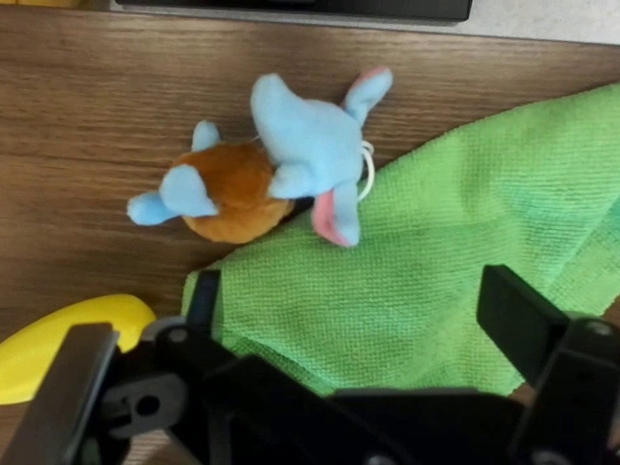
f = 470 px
Of the point at x=31, y=431 and the banana at pixel x=37, y=349, the camera is closer to the point at x=31, y=431.
Of the toy at pixel x=250, y=184 and the point at x=491, y=384, the camera is closer to the toy at pixel x=250, y=184.
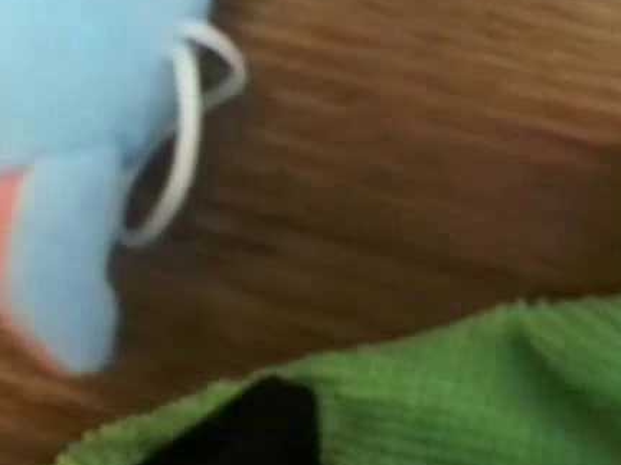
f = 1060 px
Of the point at x=356, y=235 and the plush toy at pixel x=10, y=7, the camera is closer to the plush toy at pixel x=10, y=7.
